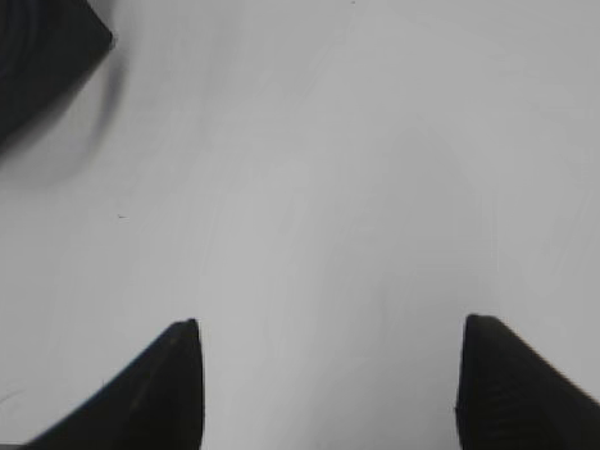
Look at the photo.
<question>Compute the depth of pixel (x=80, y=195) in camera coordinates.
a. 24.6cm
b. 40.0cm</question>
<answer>b</answer>
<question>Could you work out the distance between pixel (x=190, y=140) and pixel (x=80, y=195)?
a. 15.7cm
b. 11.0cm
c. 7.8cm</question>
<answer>c</answer>
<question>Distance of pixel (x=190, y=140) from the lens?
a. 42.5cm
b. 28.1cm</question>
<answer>a</answer>
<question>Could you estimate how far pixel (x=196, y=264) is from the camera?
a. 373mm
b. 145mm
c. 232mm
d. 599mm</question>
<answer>a</answer>
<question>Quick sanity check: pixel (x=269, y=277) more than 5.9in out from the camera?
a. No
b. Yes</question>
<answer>b</answer>
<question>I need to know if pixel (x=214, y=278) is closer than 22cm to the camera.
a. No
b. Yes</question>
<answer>a</answer>
